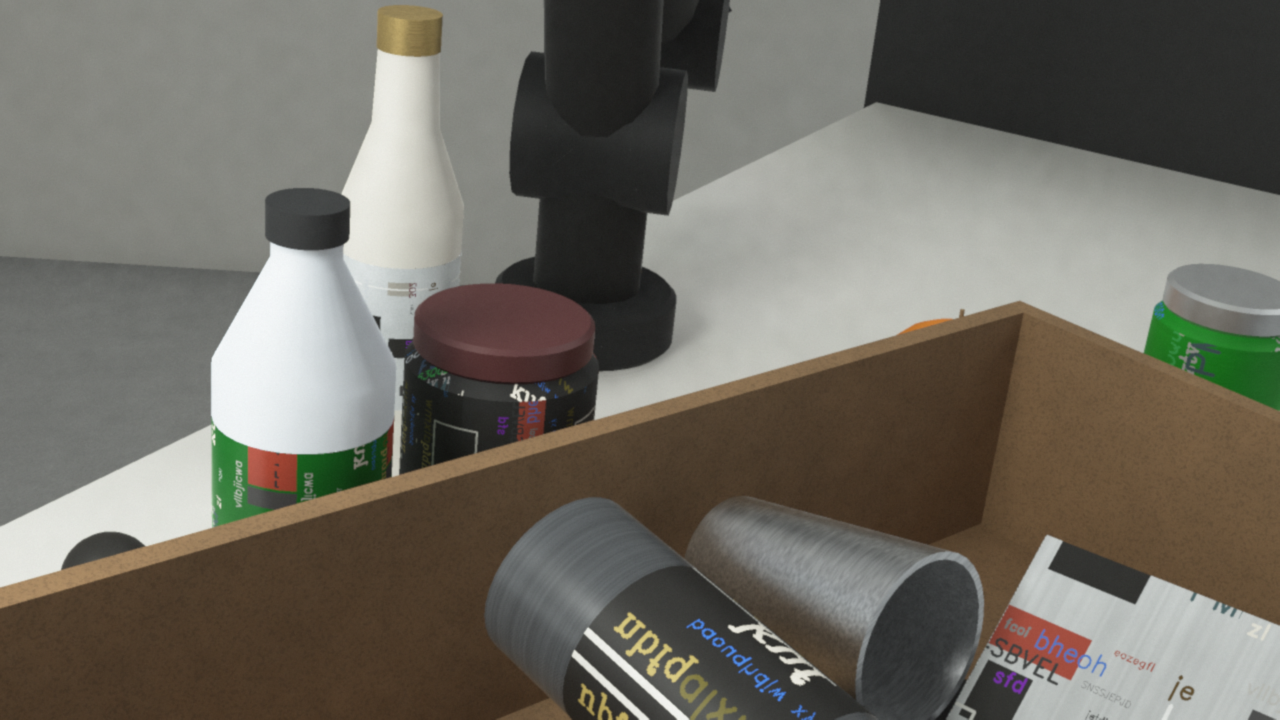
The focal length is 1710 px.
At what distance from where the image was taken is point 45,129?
303.4cm

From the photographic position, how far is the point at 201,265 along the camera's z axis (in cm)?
315.9

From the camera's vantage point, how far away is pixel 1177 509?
2.572 feet

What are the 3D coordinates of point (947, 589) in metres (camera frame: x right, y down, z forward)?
(0.115, 0.086, 0.640)

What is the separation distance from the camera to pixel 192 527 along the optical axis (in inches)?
31.56

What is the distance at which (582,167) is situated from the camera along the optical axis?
97.0 centimetres

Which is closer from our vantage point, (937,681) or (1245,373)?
(937,681)

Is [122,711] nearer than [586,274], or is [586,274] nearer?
[122,711]

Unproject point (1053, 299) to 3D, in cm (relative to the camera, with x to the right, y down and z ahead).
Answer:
(28.9, -4.2, 119.7)

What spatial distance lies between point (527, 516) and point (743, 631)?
0.171 meters

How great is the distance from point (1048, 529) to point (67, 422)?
2.012 m

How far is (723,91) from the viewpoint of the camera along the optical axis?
3.099 meters

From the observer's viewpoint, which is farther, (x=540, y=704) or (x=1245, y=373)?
(x=1245, y=373)

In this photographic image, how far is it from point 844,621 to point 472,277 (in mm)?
2652

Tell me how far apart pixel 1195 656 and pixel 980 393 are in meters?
0.253

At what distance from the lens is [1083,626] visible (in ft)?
2.042

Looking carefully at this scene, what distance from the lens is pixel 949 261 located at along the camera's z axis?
1249 millimetres

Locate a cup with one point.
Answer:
[844, 597]
